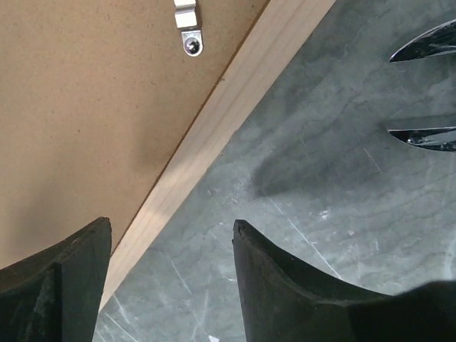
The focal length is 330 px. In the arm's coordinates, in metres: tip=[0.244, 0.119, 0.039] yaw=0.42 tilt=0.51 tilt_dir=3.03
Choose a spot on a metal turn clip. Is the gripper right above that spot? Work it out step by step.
Metal turn clip: at (186, 15)
Going straight down, the gripper lands at: (187, 202)
Offset right in the image ≈ 0.000 m
Offset up in the image ≈ 0.082 m
Image right, in the arm's axes = (cos(yaw), sin(yaw)) = (cos(0.42), sin(0.42)) = (0.913, 0.408)
Image up, in the arm's axes = (-sin(yaw), cos(yaw)) = (-0.408, 0.913)
Move = offset right × image right + offset up × image up = 0.000 × (0.913, 0.408) + 0.082 × (-0.408, 0.913) = (-0.033, 0.075) m
New position = tip + move = (0.244, 0.119) + (-0.033, 0.075) = (0.211, 0.194) m
Distance to move = √((-0.033)² + 0.075²) = 0.082 m
Lined up (within 0.02 m)? 0.082 ≥ 0.02, so no
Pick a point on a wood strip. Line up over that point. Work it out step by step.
Wood strip: at (289, 18)
Going straight down, the gripper lands at: (187, 202)
Offset right in the image ≈ 0.034 m
Offset up in the image ≈ 0.083 m
Image right, in the arm's axes = (cos(yaw), sin(yaw)) = (cos(0.42), sin(0.42)) = (0.913, 0.408)
Image up, in the arm's axes = (-sin(yaw), cos(yaw)) = (-0.408, 0.913)
Move = offset right × image right + offset up × image up = 0.034 × (0.913, 0.408) + 0.083 × (-0.408, 0.913) = (-0.003, 0.090) m
New position = tip + move = (0.244, 0.119) + (-0.003, 0.090) = (0.241, 0.209) m
Distance to move = √((-0.003)² + 0.090²) = 0.090 m
Lined up already (within 0.02 m)? 0.090 ≥ 0.02, so no
